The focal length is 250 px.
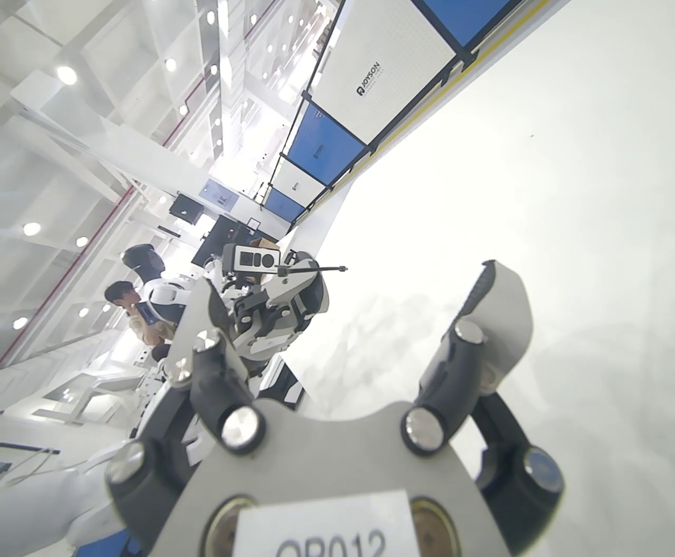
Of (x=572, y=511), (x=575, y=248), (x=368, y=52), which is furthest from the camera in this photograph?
(x=368, y=52)

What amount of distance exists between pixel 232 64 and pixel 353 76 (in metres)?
4.82

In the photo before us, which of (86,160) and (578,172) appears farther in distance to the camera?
(86,160)

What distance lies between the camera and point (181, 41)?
4.84 meters

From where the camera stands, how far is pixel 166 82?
5.06 metres

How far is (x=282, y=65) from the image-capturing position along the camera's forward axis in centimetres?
556.2

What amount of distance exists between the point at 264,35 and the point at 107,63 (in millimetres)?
3163

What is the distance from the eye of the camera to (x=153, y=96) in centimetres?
503.2

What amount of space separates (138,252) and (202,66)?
6225 mm

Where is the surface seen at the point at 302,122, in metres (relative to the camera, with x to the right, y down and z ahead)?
(-0.473, -1.759, 2.899)

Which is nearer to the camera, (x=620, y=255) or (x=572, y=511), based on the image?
(x=572, y=511)

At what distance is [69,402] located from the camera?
191.04 inches

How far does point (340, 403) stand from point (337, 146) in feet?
10.55

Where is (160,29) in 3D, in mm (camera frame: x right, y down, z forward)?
(-3450, -4489, 4435)

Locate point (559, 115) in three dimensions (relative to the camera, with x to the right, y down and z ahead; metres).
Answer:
(0.207, -0.143, 0.227)

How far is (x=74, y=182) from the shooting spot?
479.5cm

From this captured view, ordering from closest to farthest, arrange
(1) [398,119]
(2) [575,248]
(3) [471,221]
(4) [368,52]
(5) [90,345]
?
1. (2) [575,248]
2. (3) [471,221]
3. (4) [368,52]
4. (1) [398,119]
5. (5) [90,345]

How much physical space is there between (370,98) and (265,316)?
2.75m

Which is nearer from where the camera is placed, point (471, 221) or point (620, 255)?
point (620, 255)

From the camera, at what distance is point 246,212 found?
194.01 inches

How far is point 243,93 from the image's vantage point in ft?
17.83

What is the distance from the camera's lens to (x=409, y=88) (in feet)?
7.08

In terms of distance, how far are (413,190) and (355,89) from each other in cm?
251.2
